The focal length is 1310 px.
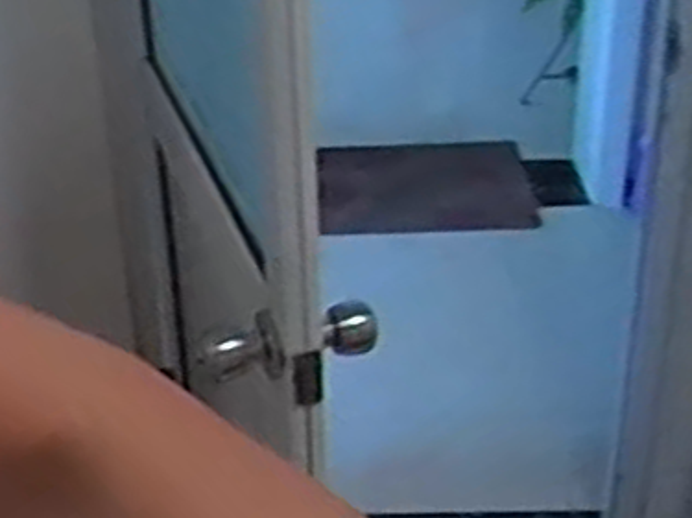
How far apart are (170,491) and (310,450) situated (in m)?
0.77

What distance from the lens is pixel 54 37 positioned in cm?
160.4

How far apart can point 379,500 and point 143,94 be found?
3.202 ft

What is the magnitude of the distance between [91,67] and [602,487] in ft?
3.54

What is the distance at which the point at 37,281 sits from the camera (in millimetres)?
1737

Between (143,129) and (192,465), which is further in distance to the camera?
(143,129)

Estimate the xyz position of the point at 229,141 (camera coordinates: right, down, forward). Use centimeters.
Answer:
(-11.0, -11.2, 123.1)

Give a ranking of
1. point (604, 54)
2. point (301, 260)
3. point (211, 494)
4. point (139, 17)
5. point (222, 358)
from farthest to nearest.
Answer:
point (604, 54), point (139, 17), point (222, 358), point (301, 260), point (211, 494)

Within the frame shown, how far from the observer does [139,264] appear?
5.703 ft

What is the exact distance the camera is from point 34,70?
1624 mm

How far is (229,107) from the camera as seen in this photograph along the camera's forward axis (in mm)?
1208

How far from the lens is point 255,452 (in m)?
0.41

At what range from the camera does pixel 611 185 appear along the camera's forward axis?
112.78 inches

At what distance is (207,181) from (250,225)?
146 mm

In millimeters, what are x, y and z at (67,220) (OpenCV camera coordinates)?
(-369, -51, 1709)

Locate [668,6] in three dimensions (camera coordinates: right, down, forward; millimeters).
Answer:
(375, -294, 1556)

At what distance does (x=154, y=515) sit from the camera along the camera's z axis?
0.41 meters

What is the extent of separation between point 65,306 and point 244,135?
657 mm

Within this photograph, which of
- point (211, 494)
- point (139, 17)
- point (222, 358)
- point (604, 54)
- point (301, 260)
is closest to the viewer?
point (211, 494)

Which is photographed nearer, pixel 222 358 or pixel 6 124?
pixel 222 358

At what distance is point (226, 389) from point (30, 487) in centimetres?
74.5

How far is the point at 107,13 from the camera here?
1.58 m

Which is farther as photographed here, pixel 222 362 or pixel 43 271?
pixel 43 271
